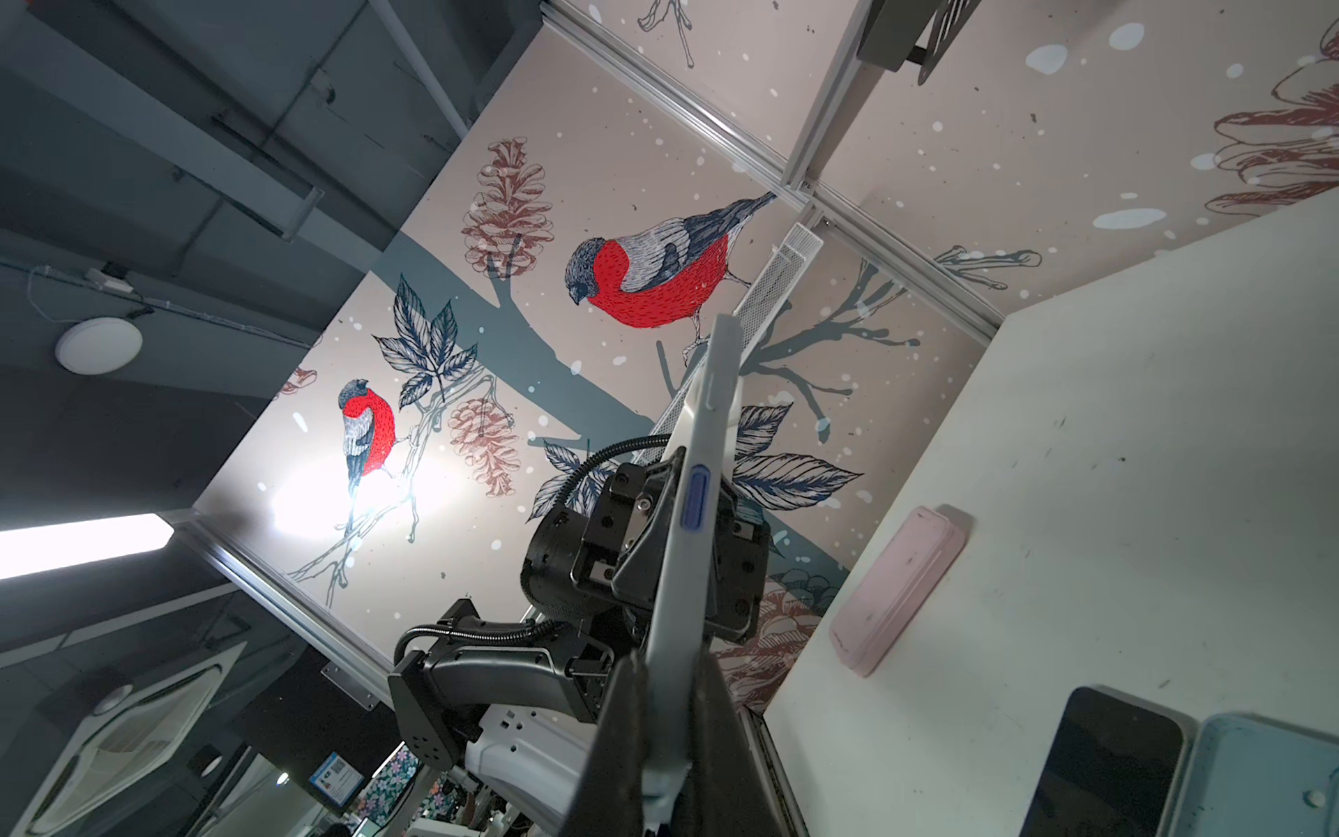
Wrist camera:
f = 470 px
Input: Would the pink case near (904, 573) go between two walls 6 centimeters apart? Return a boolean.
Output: False
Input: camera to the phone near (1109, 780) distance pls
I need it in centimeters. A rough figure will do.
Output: 29
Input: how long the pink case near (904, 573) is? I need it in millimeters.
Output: 200
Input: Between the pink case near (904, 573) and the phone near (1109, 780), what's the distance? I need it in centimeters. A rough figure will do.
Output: 27
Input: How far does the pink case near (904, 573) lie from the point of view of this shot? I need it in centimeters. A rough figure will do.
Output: 55
